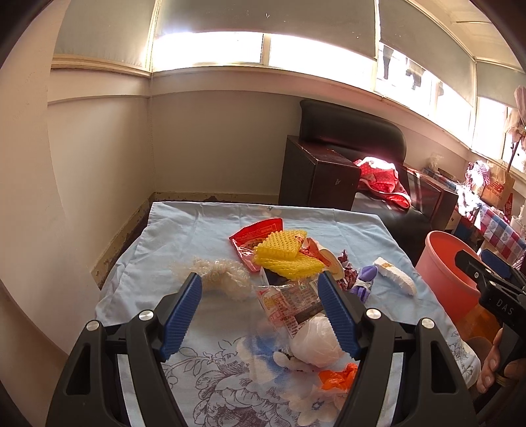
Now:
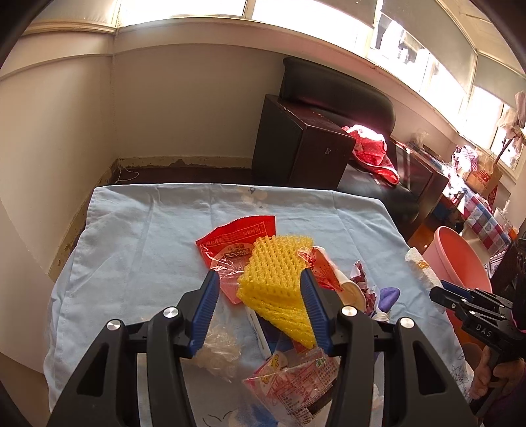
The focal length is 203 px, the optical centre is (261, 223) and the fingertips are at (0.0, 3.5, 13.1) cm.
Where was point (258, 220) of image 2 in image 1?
[272, 222]
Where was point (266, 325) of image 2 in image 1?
[270, 276]
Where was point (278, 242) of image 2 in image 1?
[282, 233]
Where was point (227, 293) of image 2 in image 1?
[248, 265]
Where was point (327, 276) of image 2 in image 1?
[319, 257]
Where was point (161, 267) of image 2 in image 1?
[203, 251]
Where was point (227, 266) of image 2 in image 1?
[249, 251]
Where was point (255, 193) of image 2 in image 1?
[272, 210]
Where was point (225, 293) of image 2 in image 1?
[247, 265]
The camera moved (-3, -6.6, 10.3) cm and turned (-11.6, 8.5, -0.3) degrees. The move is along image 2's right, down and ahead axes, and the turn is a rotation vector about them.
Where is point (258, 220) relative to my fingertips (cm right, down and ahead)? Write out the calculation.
Match in image 1: (272, 222)
Lens distortion: small
Without the rotation = (272, 222) rotated by (11.6, -8.5, 0.3) degrees = (242, 180)
Parallax in y = 180 − 220 = -40 px
Pixels from centre = 180 − 223 = -43 px
Depth = (focal length × move down − pixels from centre × move ahead) ÷ parallax = (203 × (-6.6) − (-43) × 10.3) ÷ (-40) = (-1339.8 − (-442.9)) ÷ (-40) = -896.9 ÷ (-40) = 22.4 cm
Right of the camera = (x − centre x) × depth ÷ focal length = (258 − 261) × 22.4 ÷ 203 = -0.3 cm
Down from the camera = (y − centre y) × depth ÷ focal length = (220 − 223) × 22.4 ÷ 203 = -0.3 cm
Offset = (right, down, depth) − fingertips = (-0.3, -0.3, 22.4) − (0.0, 3.5, 13.1) = (-0.3, -3.8, 9.3) cm
Between the fingers? no
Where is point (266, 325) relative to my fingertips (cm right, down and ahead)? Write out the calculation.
Match in image 1: (270, 276)
Lens distortion: too large to triangulate
Estimated depth ≈ 15.1 cm
Right of the camera ≈ 0.4 cm
Down from the camera ≈ 8.3 cm
Offset = (right, down, depth) − fingertips = (0.4, 8.3, 15.1) − (0.0, 3.5, 13.1) = (0.4, 4.8, 2.0) cm
Between the fingers? no
